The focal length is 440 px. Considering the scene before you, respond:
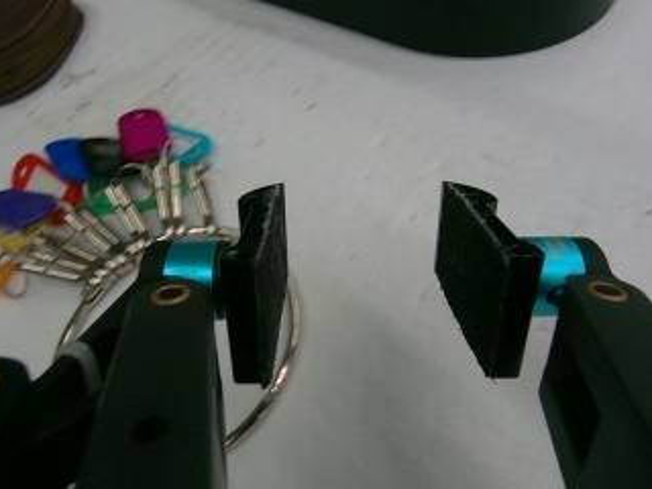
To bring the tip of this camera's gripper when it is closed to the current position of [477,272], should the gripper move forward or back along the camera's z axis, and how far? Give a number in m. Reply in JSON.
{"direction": "back", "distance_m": 0.021}

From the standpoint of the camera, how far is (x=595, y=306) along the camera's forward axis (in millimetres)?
71

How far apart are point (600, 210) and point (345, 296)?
0.097 metres

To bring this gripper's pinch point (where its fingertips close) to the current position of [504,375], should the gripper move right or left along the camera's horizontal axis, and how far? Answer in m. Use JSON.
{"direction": "right", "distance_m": 0.026}

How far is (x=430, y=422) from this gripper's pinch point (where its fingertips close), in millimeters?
50

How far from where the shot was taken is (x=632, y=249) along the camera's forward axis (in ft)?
0.484

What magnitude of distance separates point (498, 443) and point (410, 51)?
18.5 centimetres

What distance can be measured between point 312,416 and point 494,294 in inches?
2.88

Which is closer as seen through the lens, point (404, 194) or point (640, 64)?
point (404, 194)

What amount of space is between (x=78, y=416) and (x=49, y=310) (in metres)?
0.124

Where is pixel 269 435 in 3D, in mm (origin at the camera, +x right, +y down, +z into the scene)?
(-17, 57, 131)

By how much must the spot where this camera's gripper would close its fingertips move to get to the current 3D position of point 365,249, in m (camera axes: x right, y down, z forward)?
(0.005, -0.007, 0.050)

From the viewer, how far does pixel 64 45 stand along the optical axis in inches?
10.39

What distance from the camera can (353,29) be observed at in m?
0.238

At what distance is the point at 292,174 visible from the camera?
0.618ft

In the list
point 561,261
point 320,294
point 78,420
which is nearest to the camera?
point 78,420

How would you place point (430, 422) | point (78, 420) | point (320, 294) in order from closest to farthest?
1. point (78, 420)
2. point (430, 422)
3. point (320, 294)

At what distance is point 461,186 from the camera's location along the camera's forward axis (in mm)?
106

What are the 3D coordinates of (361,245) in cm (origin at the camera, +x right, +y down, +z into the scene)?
(1.3, 0.0, 16.3)

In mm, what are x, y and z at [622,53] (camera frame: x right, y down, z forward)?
(137, -88, 203)

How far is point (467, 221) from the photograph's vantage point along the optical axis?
9.6cm

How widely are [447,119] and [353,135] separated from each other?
4.2 cm

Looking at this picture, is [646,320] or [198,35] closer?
[646,320]

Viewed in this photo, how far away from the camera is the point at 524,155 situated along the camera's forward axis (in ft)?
0.578

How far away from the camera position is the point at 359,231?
167 mm

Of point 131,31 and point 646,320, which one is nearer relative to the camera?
point 646,320
